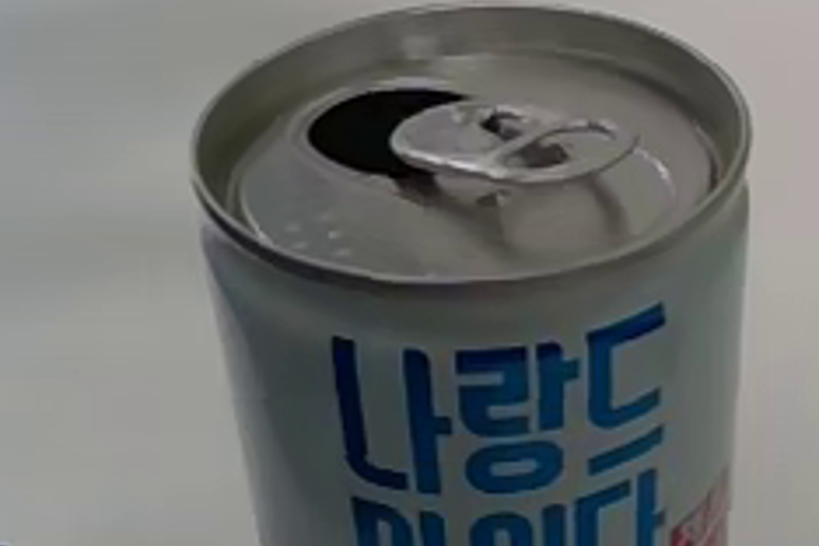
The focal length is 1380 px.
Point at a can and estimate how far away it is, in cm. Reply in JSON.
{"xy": [484, 341], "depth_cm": 11.0}
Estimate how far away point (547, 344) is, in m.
0.11
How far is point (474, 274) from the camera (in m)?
0.11
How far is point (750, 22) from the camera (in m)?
0.45
